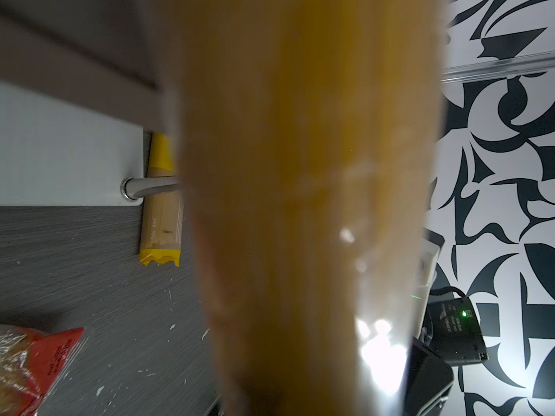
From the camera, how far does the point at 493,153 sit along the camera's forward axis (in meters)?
0.682

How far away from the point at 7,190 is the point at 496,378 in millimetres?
1114

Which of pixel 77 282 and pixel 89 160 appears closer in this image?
pixel 89 160

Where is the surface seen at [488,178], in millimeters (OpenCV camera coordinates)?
(629, -81, 690)

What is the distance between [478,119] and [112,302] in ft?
3.138

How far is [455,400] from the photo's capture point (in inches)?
29.81

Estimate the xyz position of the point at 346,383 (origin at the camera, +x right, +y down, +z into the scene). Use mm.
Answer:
(18, 42, 67)

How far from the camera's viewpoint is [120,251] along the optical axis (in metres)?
0.441

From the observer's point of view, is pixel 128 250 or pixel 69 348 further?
pixel 128 250

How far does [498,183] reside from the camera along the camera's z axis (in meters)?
0.682

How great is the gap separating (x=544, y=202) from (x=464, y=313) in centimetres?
71.2

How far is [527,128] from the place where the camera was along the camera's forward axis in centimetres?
64.7

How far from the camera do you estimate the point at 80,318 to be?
1.269 ft

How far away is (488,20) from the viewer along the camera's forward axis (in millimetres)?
478

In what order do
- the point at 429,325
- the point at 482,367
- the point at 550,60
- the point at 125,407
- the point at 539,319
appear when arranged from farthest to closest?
1. the point at 482,367
2. the point at 539,319
3. the point at 550,60
4. the point at 125,407
5. the point at 429,325

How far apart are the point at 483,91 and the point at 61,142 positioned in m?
0.952

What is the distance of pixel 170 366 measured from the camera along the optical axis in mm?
525
